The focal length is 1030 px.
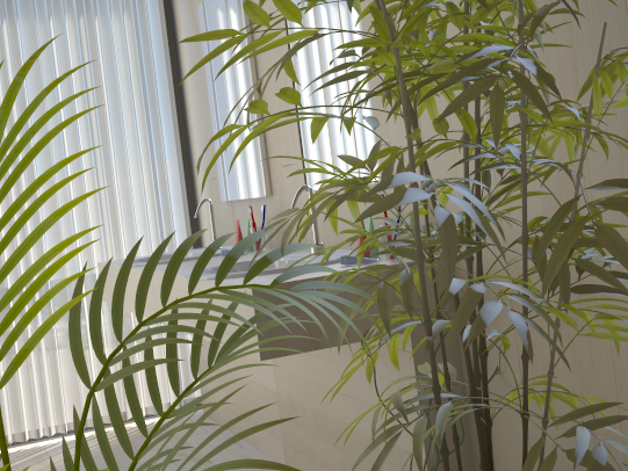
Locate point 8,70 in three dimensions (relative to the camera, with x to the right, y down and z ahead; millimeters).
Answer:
(-1369, -746, 4664)

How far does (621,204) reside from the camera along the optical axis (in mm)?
1156

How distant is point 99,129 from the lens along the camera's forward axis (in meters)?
4.86

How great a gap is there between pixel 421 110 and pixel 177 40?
11.2ft

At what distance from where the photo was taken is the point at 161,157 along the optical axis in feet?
16.1

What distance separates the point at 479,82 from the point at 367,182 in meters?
0.25

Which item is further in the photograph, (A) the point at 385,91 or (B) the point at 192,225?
(B) the point at 192,225

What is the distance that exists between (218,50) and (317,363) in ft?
6.95

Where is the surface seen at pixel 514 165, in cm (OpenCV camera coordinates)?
(27, -9, 137)

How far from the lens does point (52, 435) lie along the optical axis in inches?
191

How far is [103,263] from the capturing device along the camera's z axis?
179 inches

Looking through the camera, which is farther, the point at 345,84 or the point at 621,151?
the point at 345,84

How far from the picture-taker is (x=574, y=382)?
2.19 metres

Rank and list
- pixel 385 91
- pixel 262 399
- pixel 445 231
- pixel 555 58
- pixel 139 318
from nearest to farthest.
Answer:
pixel 445 231 < pixel 139 318 < pixel 385 91 < pixel 555 58 < pixel 262 399

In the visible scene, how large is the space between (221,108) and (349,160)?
9.03ft

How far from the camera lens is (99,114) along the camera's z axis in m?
4.84

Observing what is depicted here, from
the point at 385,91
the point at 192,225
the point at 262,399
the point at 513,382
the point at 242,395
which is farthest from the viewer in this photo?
the point at 192,225

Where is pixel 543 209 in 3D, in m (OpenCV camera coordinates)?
(0.50, -0.06, 2.20)

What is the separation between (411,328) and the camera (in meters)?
1.60

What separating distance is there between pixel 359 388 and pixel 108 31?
2.53 meters

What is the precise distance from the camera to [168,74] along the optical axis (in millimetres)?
4905

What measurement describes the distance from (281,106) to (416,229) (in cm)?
244
